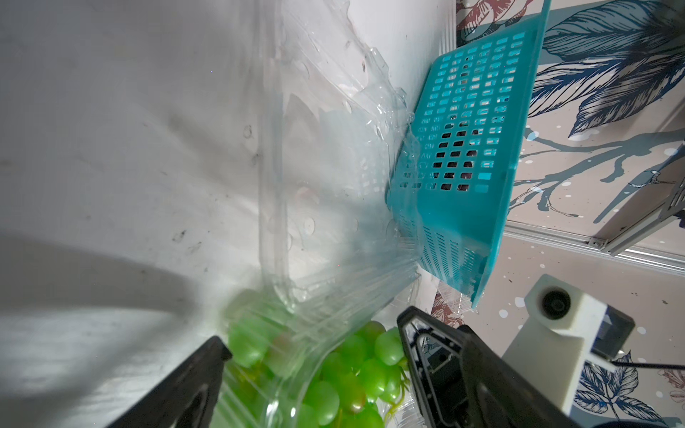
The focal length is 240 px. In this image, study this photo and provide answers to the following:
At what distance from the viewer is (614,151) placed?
1.601 feet

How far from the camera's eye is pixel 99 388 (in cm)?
7.9

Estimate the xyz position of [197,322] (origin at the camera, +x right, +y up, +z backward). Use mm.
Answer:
(-62, -46, -103)

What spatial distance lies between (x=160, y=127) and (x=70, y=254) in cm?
4.2

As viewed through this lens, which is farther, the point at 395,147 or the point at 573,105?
the point at 573,105

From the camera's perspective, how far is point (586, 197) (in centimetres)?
61.4

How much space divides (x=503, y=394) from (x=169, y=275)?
11.7 centimetres

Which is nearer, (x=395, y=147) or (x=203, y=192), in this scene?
(x=203, y=192)

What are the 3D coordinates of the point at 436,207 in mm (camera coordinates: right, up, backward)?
(88, 1, -222)

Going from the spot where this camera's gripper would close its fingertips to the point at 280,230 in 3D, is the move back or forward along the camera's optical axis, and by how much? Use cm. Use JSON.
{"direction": "forward", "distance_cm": 3.9}

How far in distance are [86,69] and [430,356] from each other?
0.205 m

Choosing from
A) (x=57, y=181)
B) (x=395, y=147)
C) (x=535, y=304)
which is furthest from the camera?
(x=395, y=147)

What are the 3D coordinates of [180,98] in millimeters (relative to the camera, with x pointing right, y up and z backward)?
(-55, 35, -82)

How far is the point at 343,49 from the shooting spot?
15.0cm

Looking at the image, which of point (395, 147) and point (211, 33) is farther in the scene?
point (395, 147)

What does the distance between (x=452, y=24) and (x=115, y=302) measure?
1.470 ft

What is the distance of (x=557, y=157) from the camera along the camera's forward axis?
552 millimetres

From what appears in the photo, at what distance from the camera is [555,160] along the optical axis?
1.842ft

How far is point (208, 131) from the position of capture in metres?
0.092

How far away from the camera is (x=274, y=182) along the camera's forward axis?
0.124 m

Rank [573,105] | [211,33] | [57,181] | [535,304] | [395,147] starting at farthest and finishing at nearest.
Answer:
[573,105] → [395,147] → [535,304] → [211,33] → [57,181]

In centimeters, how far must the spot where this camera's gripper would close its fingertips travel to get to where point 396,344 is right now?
8.7

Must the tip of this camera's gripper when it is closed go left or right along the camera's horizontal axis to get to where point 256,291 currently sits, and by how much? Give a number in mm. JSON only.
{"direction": "left", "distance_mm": 45}

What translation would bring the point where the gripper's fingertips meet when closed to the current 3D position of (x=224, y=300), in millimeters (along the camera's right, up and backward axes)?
(-55, 11, -17)

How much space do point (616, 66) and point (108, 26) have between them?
23.66 inches

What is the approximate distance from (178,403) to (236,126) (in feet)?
0.299

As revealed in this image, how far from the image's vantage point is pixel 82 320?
0.072m
